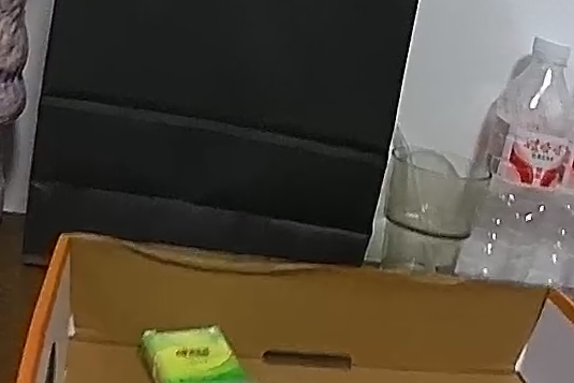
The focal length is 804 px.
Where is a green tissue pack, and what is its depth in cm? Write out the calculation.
Pixel: (189, 356)
Edges: (146, 368), (232, 350)
Apparent span = sqrt((232 - 146)^2 + (368 - 350)^2) = 88 px
Physical span: about 5.2 cm
Distance = focal length * physical span / apparent span = 804 * 5.2 / 88 = 47.5 cm
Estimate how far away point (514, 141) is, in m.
0.633
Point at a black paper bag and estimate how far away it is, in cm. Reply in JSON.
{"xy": [233, 53], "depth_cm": 54.8}
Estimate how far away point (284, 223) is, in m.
0.586
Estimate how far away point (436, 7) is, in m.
0.644
